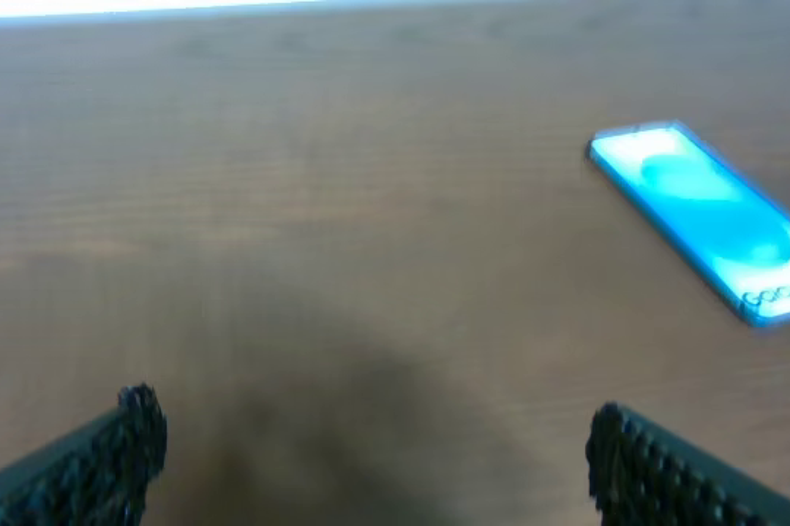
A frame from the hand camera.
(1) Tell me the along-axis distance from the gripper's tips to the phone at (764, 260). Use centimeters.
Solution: 15.7 cm.
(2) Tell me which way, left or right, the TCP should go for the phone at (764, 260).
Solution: Right.
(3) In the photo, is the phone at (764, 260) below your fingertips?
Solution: No.
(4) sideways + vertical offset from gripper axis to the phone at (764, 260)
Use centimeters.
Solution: Right 20.8 cm and down 3.8 cm.
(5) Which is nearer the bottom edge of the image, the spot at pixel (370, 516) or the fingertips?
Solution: The spot at pixel (370, 516).
